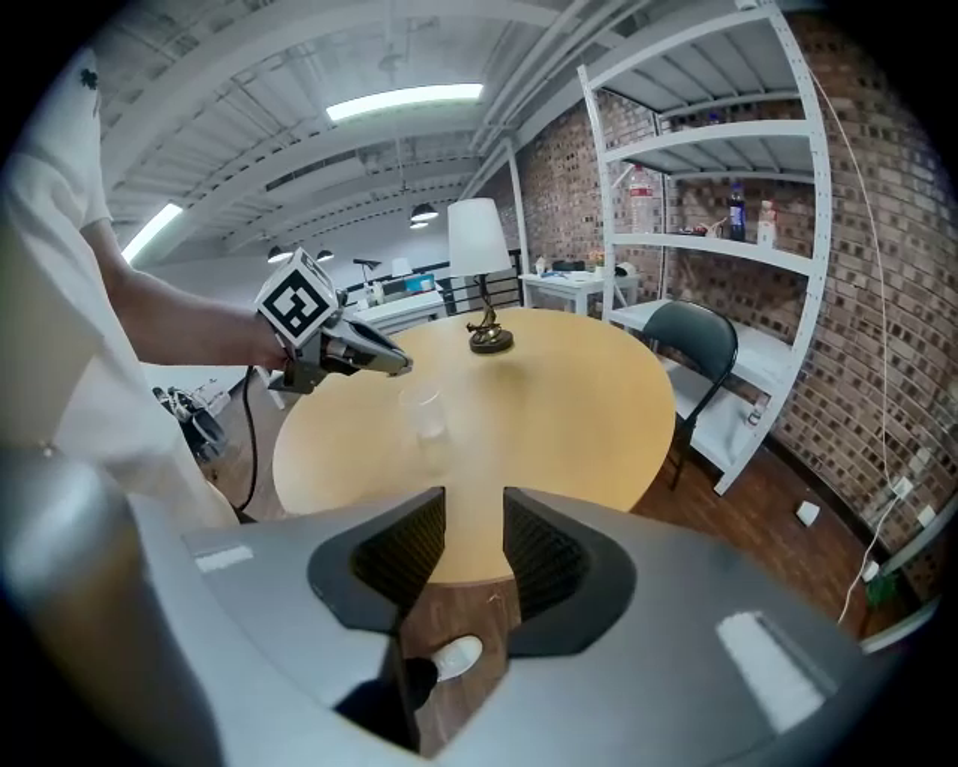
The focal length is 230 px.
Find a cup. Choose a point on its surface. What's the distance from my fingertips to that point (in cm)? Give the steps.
Where the fingertips would meet: pixel (465, 487), depth ≈ 10.7 cm
Cup: pixel (427, 406), depth ≈ 33.2 cm
Forward = object depth - fingertip depth = 33.2 - 10.7 = 22.5 cm
Right of the fingertips ≈ -7.1 cm
Down from the fingertips ≈ -1.5 cm
Total distance = sqrt(forward^2 + right^2 + down^2) = sqrt(22.5^2 + (-7.1)^2 + (-1.5)^2) = 23.6 cm
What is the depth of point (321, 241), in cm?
495.2
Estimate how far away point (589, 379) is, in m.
0.433
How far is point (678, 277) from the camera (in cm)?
119.0
